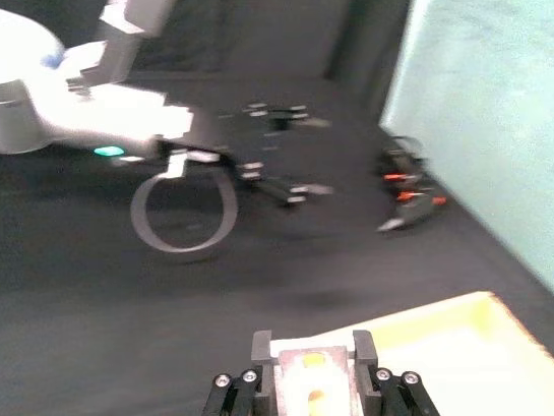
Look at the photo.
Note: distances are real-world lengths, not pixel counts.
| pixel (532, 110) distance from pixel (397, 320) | 60.7 cm |
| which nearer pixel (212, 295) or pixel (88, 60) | pixel (88, 60) |
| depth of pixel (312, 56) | 85.9 cm |
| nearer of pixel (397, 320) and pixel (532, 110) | pixel (397, 320) |
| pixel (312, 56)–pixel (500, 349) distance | 69.4 cm |
